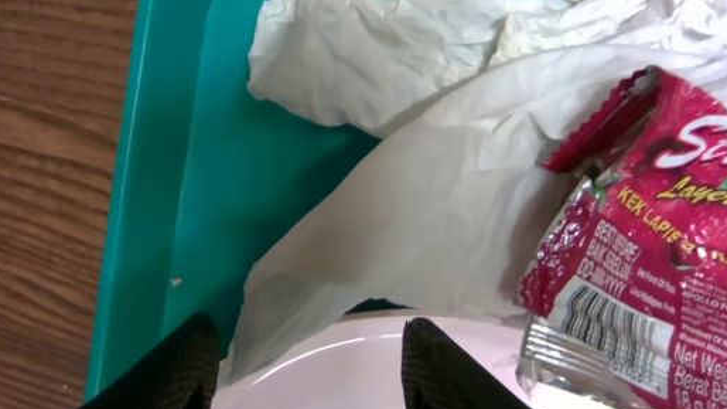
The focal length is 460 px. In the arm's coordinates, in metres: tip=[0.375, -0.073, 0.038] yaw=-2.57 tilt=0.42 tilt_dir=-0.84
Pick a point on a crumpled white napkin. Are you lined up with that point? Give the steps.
Crumpled white napkin: at (425, 77)
Going straight down, the gripper lands at: (318, 283)
Offset right in the picture ≈ 0.027 m
Offset up in the picture ≈ 0.058 m
Picture right, in the arm's axes = (cos(yaw), sin(yaw)) = (cos(-2.57), sin(-2.57)) = (-0.841, -0.541)
Picture up, in the arm's axes = (-sin(yaw), cos(yaw)) = (0.541, -0.841)
Move = offset right × picture right + offset up × picture up = 0.027 × (-0.841, -0.541) + 0.058 × (0.541, -0.841) = (0.009, -0.063) m
Goal = tip + move = (0.375, -0.073) + (0.009, -0.063) = (0.384, -0.136) m
Length of the move = √(0.009² + (-0.063)²) = 0.064 m
Lined up (within 0.02 m)? 0.064 ≥ 0.02, so no
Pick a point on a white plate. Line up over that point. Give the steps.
White plate: at (354, 387)
Going straight down, the gripper lands at: (318, 283)
Offset right in the picture ≈ 0.010 m
Offset up in the picture ≈ -0.028 m
Picture right, in the arm's axes = (cos(yaw), sin(yaw)) = (cos(-2.57), sin(-2.57)) = (-0.841, -0.541)
Picture up, in the arm's axes = (-sin(yaw), cos(yaw)) = (0.541, -0.841)
Move = offset right × picture right + offset up × picture up = 0.010 × (-0.841, -0.541) + (-0.028) × (0.541, -0.841) = (-0.024, 0.018) m
Goal = tip + move = (0.375, -0.073) + (-0.024, 0.018) = (0.351, -0.055) m
Length of the move = √((-0.024)² + 0.018²) = 0.030 m
Lined up before the move (within 0.02 m)? 0.030 ≥ 0.02, so no
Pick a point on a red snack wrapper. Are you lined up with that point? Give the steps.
Red snack wrapper: at (665, 231)
Going straight down, the gripper lands at: (318, 283)
Offset right in the picture ≈ 0.081 m
Offset up in the picture ≈ 0.022 m
Picture right, in the arm's axes = (cos(yaw), sin(yaw)) = (cos(-2.57), sin(-2.57)) = (-0.841, -0.541)
Picture up, in the arm's axes = (-sin(yaw), cos(yaw)) = (0.541, -0.841)
Move = offset right × picture right + offset up × picture up = 0.081 × (-0.841, -0.541) + 0.022 × (0.541, -0.841) = (-0.056, -0.062) m
Goal = tip + move = (0.375, -0.073) + (-0.056, -0.062) = (0.319, -0.135) m
Length of the move = √((-0.056)² + (-0.062)²) = 0.084 m
Lined up (within 0.02 m)? 0.084 ≥ 0.02, so no
